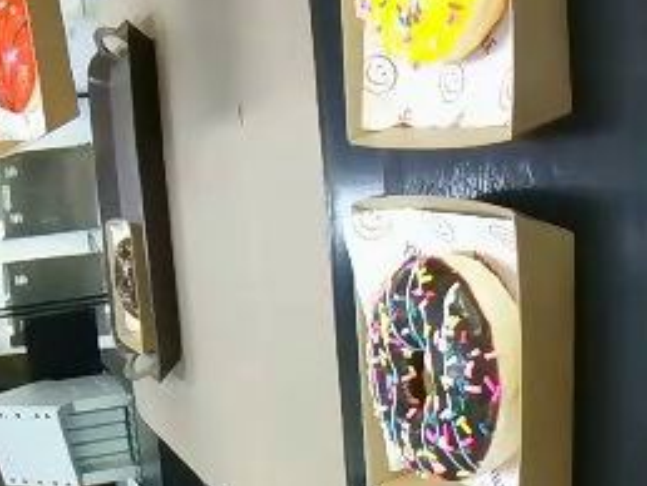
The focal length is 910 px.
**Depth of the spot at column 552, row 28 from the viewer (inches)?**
12.2

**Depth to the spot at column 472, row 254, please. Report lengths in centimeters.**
34.3

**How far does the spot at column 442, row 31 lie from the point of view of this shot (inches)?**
13.5

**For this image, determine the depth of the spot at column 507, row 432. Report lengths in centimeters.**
32.1

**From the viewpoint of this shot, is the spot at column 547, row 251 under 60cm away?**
yes

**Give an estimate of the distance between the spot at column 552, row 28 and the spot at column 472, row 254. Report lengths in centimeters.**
9.0

